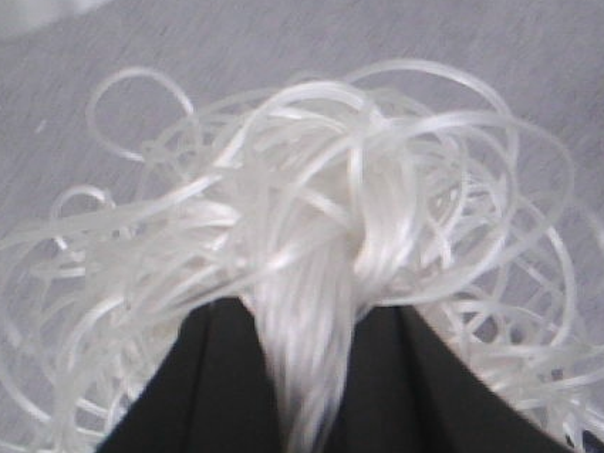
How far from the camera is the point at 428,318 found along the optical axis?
0.140 metres

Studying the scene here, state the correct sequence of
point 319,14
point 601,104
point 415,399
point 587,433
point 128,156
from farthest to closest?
point 319,14
point 601,104
point 128,156
point 587,433
point 415,399

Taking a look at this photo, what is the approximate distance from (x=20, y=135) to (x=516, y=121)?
0.337 metres

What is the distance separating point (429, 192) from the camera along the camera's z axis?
0.147m

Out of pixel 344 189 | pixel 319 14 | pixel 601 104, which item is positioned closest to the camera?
pixel 344 189

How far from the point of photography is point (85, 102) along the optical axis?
0.489 meters

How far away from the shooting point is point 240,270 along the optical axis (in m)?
0.116

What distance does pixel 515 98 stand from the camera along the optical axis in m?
0.499

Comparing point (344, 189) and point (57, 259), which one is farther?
point (57, 259)

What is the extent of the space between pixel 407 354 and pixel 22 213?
0.377m

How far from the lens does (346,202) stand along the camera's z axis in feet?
0.389

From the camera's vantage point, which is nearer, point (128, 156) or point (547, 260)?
point (547, 260)

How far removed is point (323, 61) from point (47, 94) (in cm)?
20.2

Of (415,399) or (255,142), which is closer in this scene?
(415,399)

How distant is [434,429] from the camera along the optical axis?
0.082m

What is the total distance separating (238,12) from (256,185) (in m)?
0.468

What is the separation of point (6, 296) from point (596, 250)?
1.116ft

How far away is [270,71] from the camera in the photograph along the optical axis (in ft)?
1.683

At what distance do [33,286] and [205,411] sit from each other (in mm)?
340

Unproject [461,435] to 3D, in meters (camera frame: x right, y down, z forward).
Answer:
(0.017, 0.023, 0.077)

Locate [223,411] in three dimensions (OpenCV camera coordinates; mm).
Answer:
(-9, 22, 86)

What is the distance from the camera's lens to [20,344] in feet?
1.230

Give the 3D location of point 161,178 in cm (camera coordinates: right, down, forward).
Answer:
(-8.9, -3.1, 44.0)
